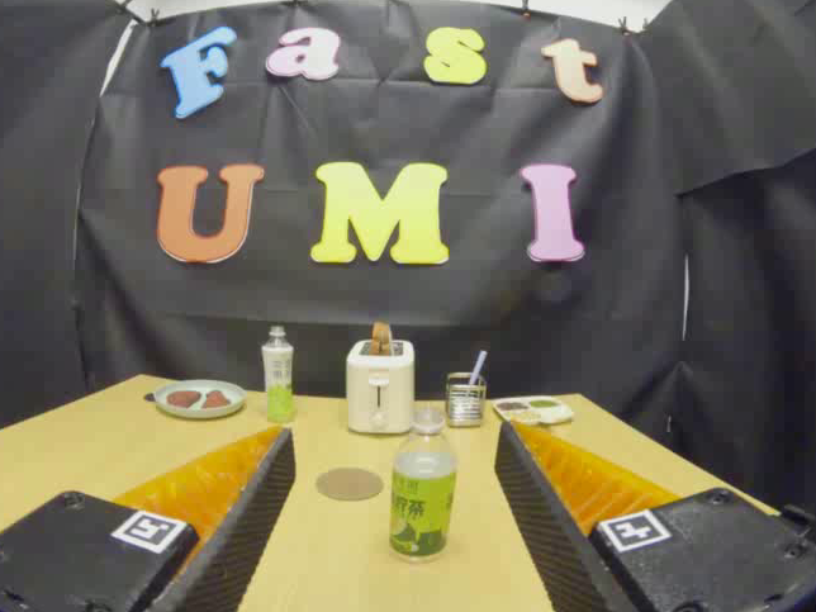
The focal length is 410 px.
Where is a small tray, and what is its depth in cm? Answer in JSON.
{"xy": [189, 409], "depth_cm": 67.8}
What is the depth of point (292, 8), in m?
1.076
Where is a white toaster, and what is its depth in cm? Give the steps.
Pixel: (380, 375)
Edges: (346, 386), (413, 386)
Size in the image = 413 - 346 = 67 px
Real size ≈ 12.3 cm
Distance from the camera = focal length · real size / size in the image = 410 · 12.3 / 67 = 75.3 cm
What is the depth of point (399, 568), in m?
0.289
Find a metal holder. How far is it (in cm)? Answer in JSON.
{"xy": [465, 397], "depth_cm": 76.3}
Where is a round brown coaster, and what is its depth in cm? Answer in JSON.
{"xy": [346, 483], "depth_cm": 48.6}
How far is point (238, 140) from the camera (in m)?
1.045
